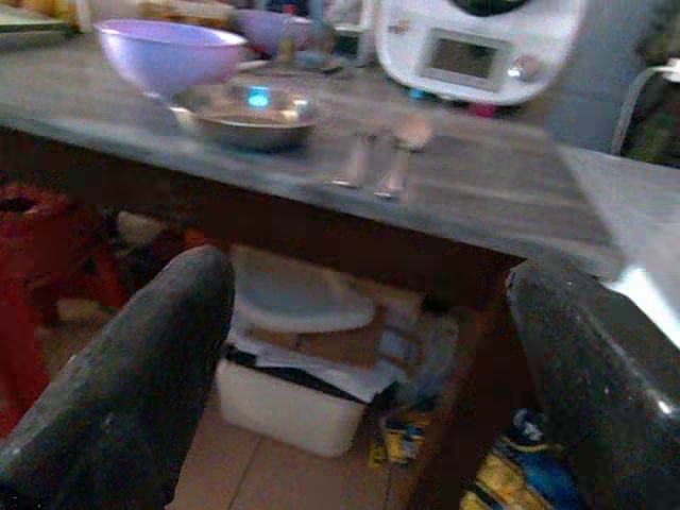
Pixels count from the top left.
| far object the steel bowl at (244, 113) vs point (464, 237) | The steel bowl at (244, 113). |
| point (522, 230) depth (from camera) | 34cm. |
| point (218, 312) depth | 9cm. |
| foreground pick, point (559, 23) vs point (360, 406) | Point (559, 23). |
